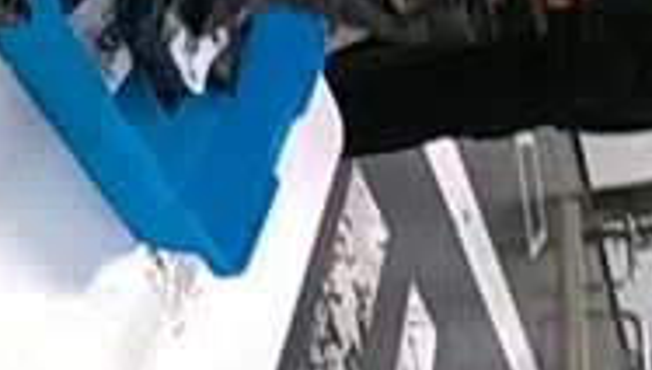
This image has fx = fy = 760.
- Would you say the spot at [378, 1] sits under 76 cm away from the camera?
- Yes
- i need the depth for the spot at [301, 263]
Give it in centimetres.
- 76.2 cm
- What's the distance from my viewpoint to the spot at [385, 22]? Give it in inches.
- 17.8 in
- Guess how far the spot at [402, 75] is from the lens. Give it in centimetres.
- 164.1 cm
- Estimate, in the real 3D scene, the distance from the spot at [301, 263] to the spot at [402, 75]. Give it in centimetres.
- 95.2 cm
